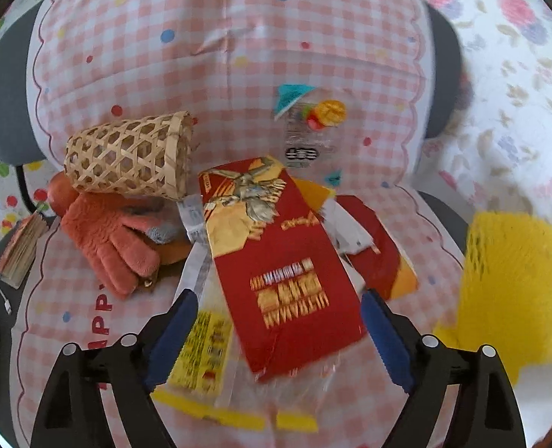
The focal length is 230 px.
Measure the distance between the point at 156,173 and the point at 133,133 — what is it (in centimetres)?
4.5

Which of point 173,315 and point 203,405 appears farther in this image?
point 203,405

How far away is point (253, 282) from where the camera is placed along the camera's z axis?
0.472ft

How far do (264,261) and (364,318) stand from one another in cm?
7.4

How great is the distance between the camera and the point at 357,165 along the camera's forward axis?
13.12 inches

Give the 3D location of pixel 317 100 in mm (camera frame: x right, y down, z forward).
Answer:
(50, -150, 251)

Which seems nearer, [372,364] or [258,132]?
[372,364]

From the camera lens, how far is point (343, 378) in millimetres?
147

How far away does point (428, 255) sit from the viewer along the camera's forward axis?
0.255 metres

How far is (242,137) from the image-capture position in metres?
0.275

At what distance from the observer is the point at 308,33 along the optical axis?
0.651ft

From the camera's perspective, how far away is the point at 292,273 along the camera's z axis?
5.81 inches

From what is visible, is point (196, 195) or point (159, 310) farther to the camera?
point (196, 195)

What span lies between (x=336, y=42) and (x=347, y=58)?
0.025 m

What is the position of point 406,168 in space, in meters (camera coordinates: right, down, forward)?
(0.221, -0.096, 0.348)

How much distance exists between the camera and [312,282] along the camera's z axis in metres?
0.144

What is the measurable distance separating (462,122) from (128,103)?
0.677m

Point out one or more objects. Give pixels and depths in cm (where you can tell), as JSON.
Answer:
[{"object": "clear bag", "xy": [208, 347]}, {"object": "red wrapper", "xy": [276, 264], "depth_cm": 15.1}, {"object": "checked cloth", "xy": [238, 41], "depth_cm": 18.7}]
